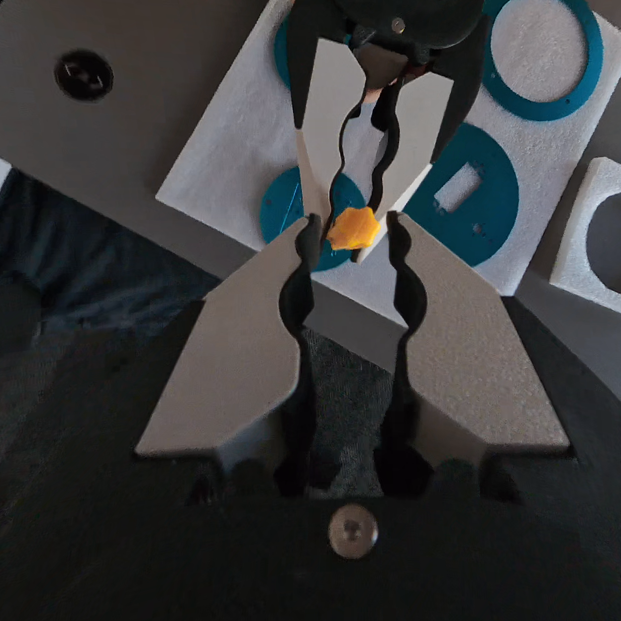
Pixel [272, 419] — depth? 73 millimeters
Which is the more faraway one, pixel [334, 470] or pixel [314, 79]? pixel [334, 470]
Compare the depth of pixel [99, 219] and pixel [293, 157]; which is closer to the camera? pixel [293, 157]
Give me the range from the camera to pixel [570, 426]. 65 millimeters
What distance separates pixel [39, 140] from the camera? 278 millimeters
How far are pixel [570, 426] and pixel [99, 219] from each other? 442 millimeters
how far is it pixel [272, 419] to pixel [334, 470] 1100 millimeters
